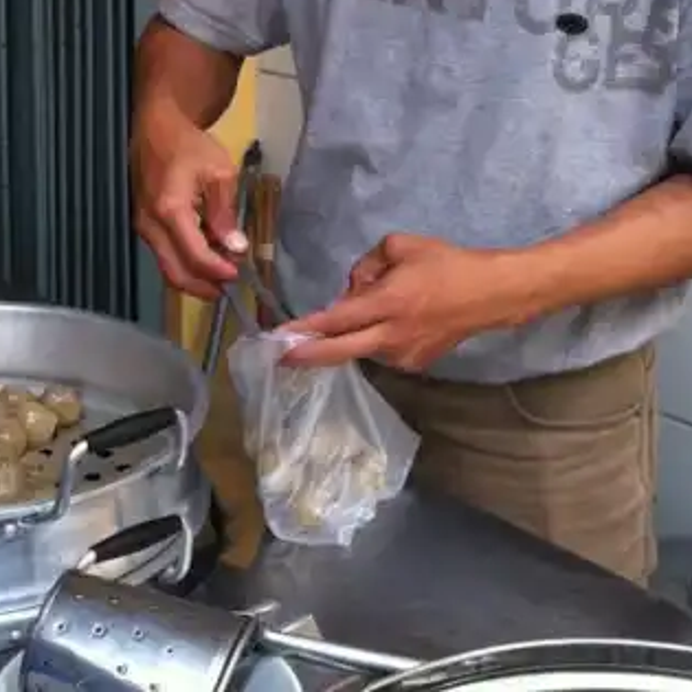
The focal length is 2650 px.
<question>How much jaw opening does the clear plastic bag located at (317, 442) require? (Unit: meters) Roughly is fine.</question>
<answer>0.1</answer>
